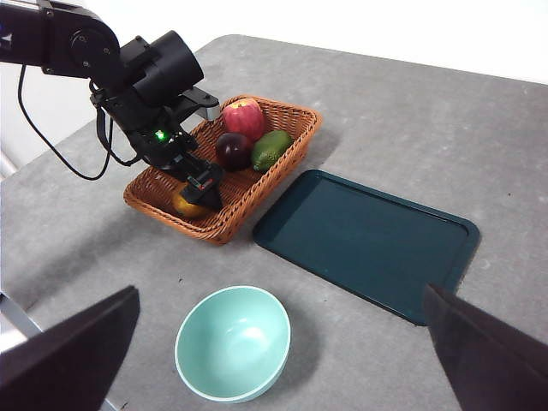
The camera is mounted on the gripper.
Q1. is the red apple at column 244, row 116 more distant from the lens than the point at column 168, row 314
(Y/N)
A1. Y

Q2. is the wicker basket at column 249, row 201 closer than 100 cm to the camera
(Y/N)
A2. Y

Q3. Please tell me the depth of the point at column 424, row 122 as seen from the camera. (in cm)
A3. 65.8 cm

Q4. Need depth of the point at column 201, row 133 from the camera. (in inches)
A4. 25.5 in

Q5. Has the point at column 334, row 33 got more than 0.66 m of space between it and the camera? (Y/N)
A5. Y

